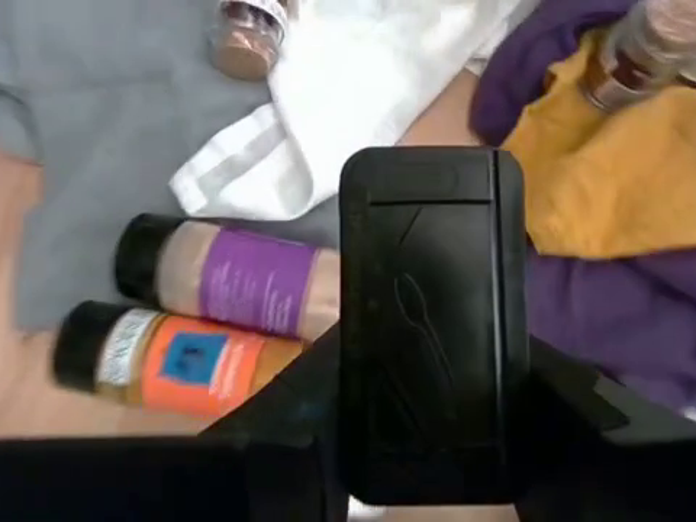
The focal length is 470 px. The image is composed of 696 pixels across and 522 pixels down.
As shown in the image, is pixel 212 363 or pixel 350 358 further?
pixel 212 363

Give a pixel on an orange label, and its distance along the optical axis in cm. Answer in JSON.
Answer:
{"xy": [176, 361], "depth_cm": 21.7}

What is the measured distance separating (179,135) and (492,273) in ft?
0.745

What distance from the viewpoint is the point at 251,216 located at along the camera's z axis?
23.2cm

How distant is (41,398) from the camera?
25.9cm

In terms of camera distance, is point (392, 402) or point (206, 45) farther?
point (206, 45)

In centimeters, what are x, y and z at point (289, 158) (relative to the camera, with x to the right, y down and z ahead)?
(-3.0, -5.3, 24.4)

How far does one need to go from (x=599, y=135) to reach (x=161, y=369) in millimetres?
240

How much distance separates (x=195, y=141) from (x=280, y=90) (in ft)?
0.179

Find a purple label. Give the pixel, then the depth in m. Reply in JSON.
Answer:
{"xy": [248, 276], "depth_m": 0.221}

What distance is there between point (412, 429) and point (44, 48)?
0.972ft

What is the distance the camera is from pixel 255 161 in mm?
248

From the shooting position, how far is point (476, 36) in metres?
0.277

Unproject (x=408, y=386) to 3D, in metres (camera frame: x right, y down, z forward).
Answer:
(0.009, 0.019, 0.071)

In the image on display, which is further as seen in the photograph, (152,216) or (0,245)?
(0,245)

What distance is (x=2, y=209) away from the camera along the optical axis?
0.901 feet

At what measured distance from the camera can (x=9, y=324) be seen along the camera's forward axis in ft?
0.871

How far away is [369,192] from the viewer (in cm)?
7.4

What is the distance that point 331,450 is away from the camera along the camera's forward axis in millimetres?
70
